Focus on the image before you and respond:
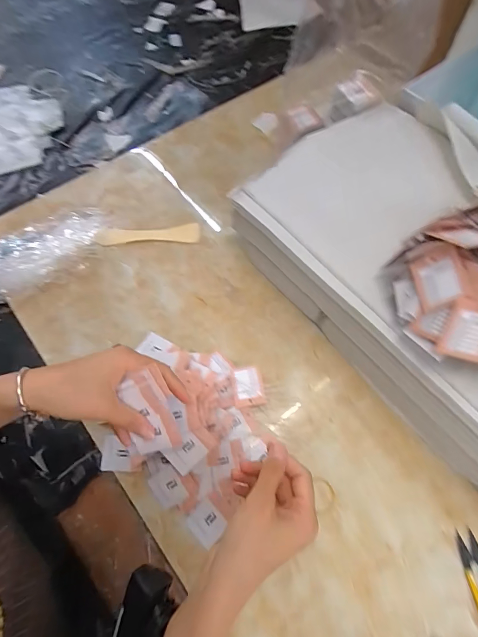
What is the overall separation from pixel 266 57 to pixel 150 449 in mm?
781

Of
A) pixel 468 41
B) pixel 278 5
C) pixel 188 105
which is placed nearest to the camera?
pixel 468 41

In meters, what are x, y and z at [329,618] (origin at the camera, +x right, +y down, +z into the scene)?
(0.091, 0.300, 0.324)

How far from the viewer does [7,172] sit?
0.603 meters

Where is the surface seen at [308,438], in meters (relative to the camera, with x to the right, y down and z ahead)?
(0.084, 0.145, 0.398)

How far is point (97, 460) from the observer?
1.337 ft

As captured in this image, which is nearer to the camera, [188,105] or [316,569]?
[316,569]

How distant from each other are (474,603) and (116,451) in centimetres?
41.2

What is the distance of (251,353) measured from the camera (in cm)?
44.0

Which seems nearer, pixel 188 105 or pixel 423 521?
pixel 423 521

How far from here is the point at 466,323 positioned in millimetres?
272

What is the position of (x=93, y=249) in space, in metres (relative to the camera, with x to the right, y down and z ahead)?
(-0.209, -0.099, 0.510)

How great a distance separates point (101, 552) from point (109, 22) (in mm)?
1059

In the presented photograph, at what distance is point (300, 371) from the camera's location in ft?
1.408

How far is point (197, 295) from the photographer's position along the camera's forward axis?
0.484 meters

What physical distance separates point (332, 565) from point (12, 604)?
29.2cm

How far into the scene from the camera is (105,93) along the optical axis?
2.395 feet

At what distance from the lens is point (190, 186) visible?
23.16 inches

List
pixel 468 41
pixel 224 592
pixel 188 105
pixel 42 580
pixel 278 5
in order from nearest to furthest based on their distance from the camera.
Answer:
1. pixel 224 592
2. pixel 42 580
3. pixel 468 41
4. pixel 188 105
5. pixel 278 5

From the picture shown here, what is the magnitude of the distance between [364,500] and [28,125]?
0.787 meters

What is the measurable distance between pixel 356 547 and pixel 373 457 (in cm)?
9.5

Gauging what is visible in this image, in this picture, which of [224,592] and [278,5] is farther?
[278,5]

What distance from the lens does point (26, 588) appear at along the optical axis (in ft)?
0.980
